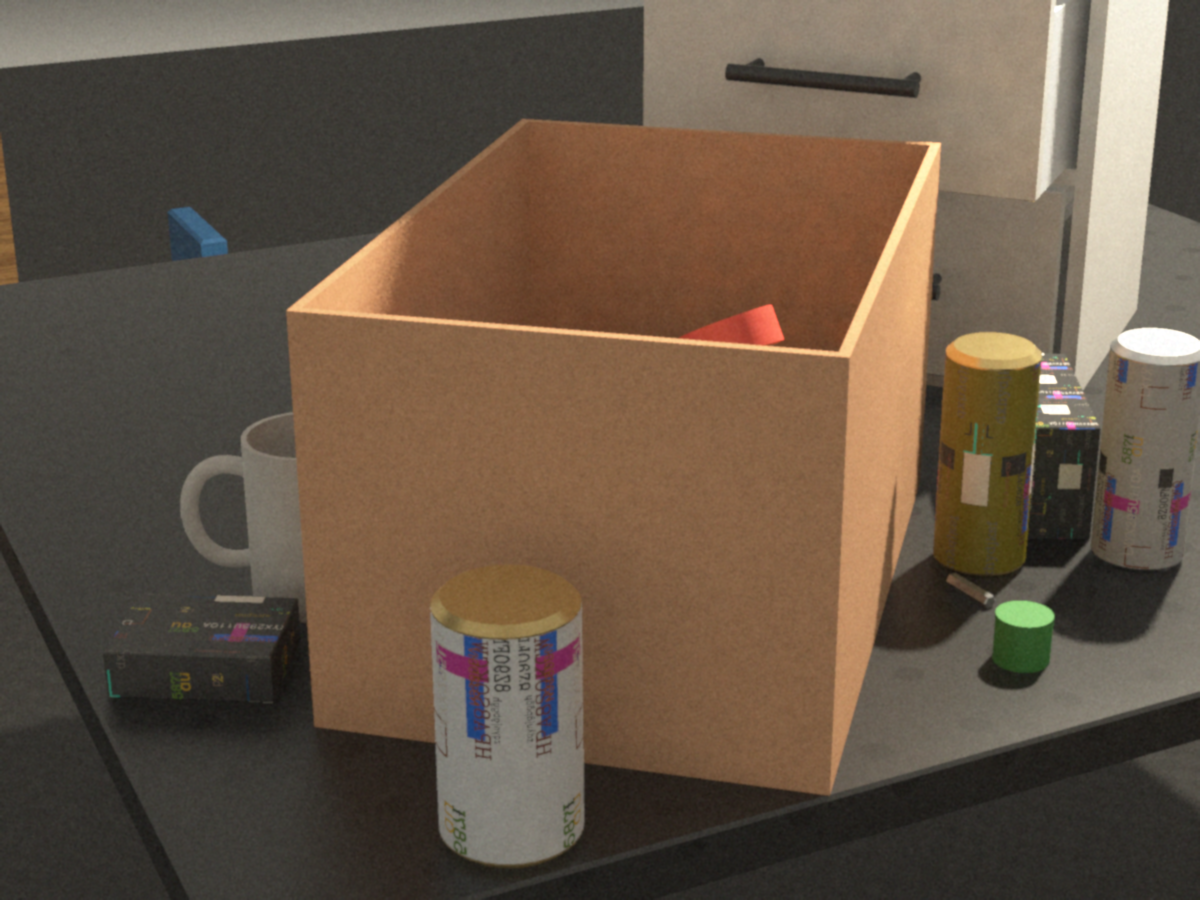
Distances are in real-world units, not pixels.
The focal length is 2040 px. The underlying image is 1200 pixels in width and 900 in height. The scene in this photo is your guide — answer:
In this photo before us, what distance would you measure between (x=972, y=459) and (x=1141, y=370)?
0.10 metres

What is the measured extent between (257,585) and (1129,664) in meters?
0.47

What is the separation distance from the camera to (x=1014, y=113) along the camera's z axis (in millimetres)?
1269

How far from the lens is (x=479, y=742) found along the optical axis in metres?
0.88

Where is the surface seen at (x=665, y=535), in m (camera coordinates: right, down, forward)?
(0.030, 0.039, 0.933)

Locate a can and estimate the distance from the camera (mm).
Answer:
(508, 714), 874 mm

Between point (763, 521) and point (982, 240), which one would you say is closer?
point (763, 521)

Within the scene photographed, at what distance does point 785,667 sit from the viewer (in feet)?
3.09

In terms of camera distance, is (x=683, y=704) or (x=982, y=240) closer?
(x=683, y=704)

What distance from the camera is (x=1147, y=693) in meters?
1.05

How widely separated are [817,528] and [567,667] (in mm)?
130

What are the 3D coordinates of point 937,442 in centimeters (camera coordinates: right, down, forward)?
(22.5, -0.5, 136.1)

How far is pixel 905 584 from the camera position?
1.17 meters

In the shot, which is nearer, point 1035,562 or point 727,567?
point 727,567

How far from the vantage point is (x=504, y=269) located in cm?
125.1

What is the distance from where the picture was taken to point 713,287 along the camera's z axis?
4.205ft

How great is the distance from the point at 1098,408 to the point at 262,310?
25.63 inches

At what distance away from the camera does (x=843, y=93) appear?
131.1cm
